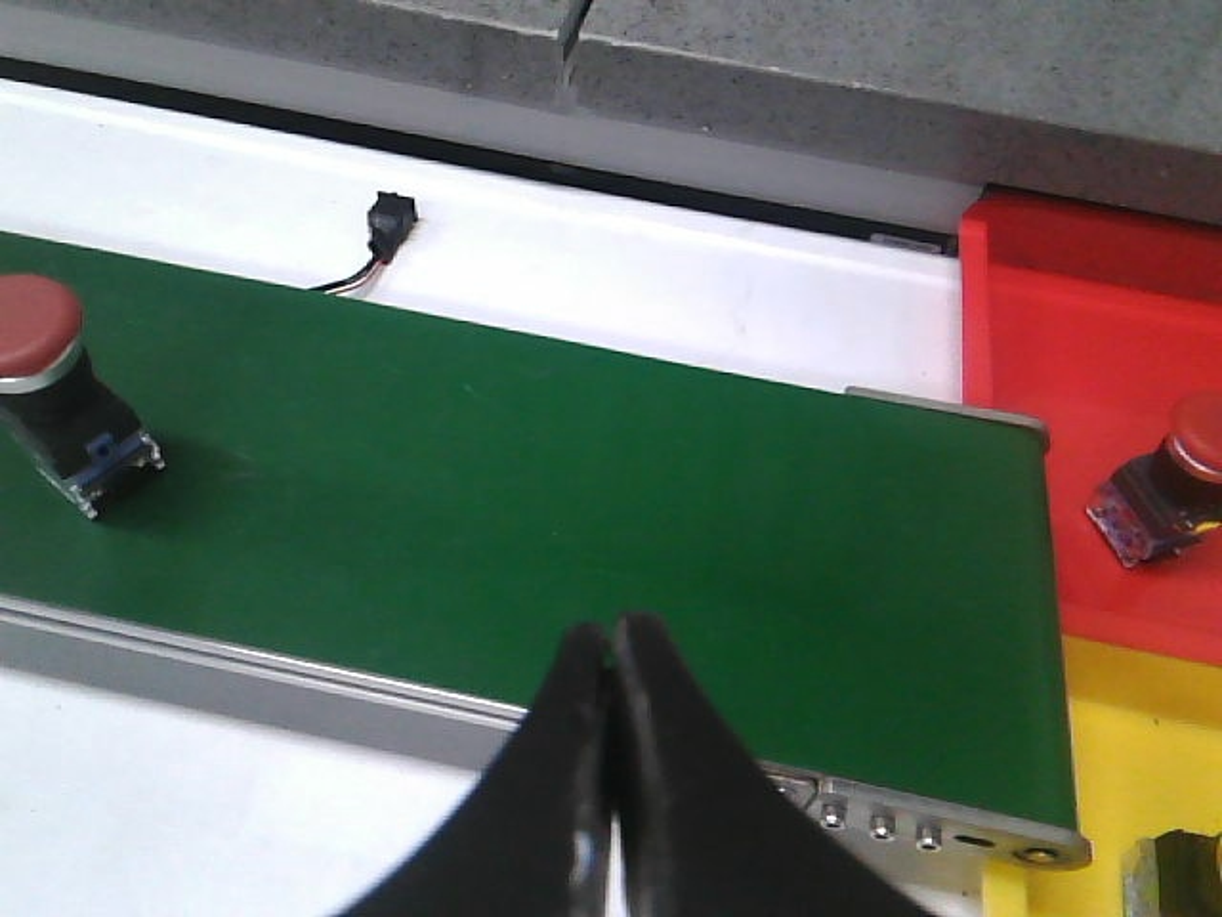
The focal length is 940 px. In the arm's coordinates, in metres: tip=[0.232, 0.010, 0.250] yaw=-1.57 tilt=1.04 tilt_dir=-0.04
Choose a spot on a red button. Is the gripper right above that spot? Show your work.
Red button: at (58, 392)
Going straight down, the gripper lands: below the picture
Gap right in the picture: about -0.158 m
Gap up in the picture: about 0.137 m
Picture right, in the arm's axes = (cos(yaw), sin(yaw)) = (cos(-1.57), sin(-1.57)) = (0.001, -1.000)
Picture up, in the arm's axes = (-sin(yaw), cos(yaw)) = (1.000, 0.001)
Move = gap right * picture right + gap up * picture up = -0.158 * (0.001, -1.000) + 0.137 * (1.000, 0.001) = (0.137, 0.158) m
New position = tip + move = (0.232, 0.010) + (0.137, 0.158) = (0.369, 0.168) m
Distance to move = sqrt(0.137^2 + 0.158^2) = 0.209 m
Lined up (within 0.02 m)? 0.209 >= 0.02, so no
